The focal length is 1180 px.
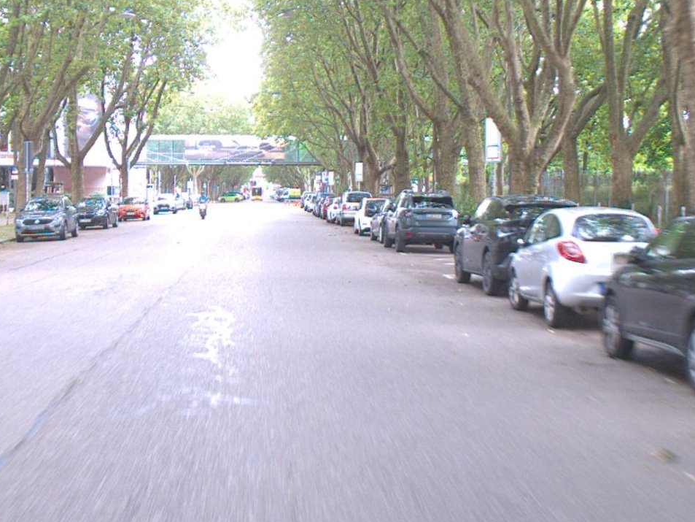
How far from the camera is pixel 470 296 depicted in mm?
19871

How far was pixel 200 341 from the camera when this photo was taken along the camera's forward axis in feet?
42.3

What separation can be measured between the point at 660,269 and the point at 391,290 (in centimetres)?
960

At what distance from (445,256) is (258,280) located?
9.98 m

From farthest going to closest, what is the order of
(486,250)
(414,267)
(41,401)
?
(414,267)
(486,250)
(41,401)

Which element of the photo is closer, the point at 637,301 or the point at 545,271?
the point at 637,301

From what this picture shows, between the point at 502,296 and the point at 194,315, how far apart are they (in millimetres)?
6572

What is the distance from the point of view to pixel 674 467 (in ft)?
23.9

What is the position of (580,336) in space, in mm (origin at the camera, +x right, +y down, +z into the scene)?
(2842, 871, 14600)

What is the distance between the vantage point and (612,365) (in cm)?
1199

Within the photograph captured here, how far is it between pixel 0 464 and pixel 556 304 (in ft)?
32.7

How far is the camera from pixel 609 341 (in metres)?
13.0

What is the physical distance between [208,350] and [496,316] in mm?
5890

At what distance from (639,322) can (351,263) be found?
54.9ft

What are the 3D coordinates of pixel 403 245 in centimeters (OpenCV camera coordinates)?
(159, -42, 3353)

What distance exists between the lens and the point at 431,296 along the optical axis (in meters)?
19.8

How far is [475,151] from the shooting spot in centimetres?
4028

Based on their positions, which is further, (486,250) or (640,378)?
(486,250)

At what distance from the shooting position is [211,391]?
9.52 meters

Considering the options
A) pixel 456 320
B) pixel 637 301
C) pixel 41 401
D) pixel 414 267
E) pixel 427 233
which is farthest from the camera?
pixel 427 233

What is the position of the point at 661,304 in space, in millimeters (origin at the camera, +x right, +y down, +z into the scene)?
(2948, 387, 11242)

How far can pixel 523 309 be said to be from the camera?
1782cm
